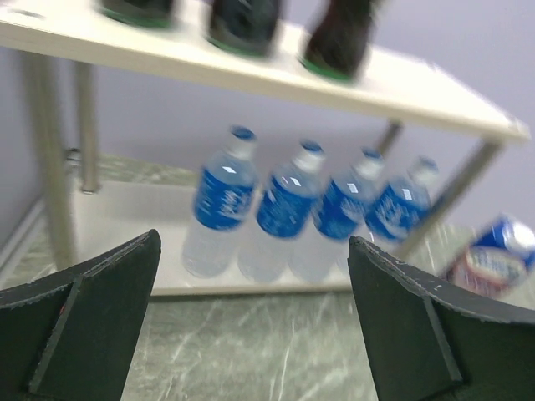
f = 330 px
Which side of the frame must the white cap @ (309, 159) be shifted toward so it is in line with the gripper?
left
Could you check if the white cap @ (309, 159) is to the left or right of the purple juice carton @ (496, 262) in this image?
left
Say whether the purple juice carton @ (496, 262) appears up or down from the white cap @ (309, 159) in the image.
down
